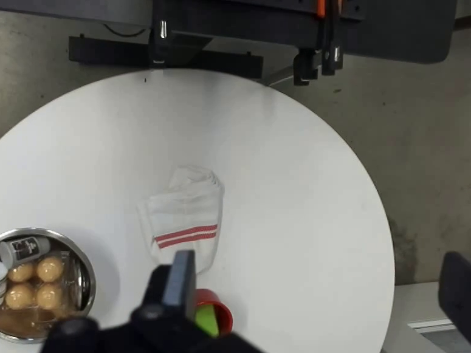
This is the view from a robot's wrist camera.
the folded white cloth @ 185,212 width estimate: 0.158 metres
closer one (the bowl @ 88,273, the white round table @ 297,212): the bowl
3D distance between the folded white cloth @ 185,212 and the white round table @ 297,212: 0.226 metres
